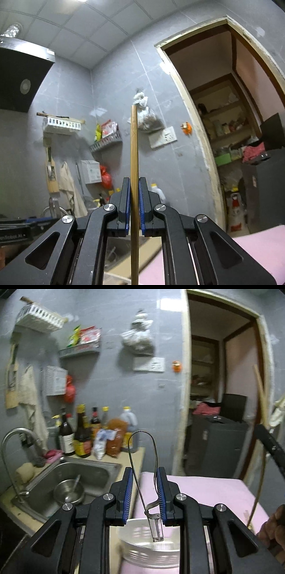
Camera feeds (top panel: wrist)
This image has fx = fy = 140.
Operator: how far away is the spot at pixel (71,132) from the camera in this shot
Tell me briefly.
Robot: Somewhere near 0.833 m.
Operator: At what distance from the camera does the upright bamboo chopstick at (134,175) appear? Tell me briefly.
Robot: 0.114 m.
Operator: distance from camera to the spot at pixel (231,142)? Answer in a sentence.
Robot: I'd estimate 1.632 m.
